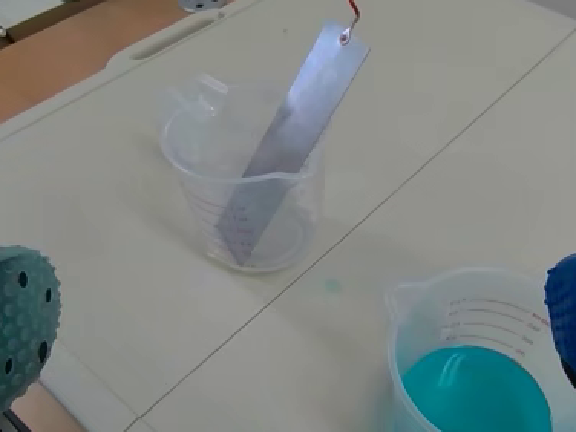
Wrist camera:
Q: What's the difference between how far the spot at pixel <186, 34> is and how far the blue solution at pixel <475, 403> is from the camera? (Unit: metres)
A: 0.294 m.
Q: Find the real distance, not the image one, between the blue solution at pixel <475, 403> and the spot at pixel <464, 161>. (Unit: metres)
A: 0.206 m.
Q: Depth reading at the spot at pixel <313, 201>? (Unit: metres)
A: 0.355 m.
Q: How far away from the viewer does the spot at pixel <464, 161> sit? (Unit: metres)
A: 0.447 m.
Q: what depth is the spot at pixel <229, 317> at
(Unit: metres)
A: 0.366 m.
Q: Report the point-to-point distance between the spot at pixel <83, 369> and the spot at pixel <60, 114>. (Unit: metres)
A: 0.231 m.
Q: The spot at pixel <83, 369> — depth? (Unit: metres)
A: 0.347 m.
Q: Give me the depth of the spot at pixel <60, 114>. (Unit: metres)
A: 0.496 m.
